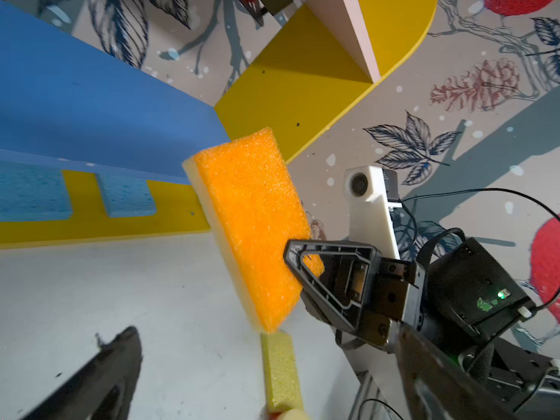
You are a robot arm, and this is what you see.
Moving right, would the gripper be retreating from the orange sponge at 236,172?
yes
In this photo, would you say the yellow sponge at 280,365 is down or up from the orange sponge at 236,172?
down
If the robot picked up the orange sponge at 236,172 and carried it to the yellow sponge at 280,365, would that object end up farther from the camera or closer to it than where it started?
farther
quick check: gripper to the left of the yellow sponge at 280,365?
yes
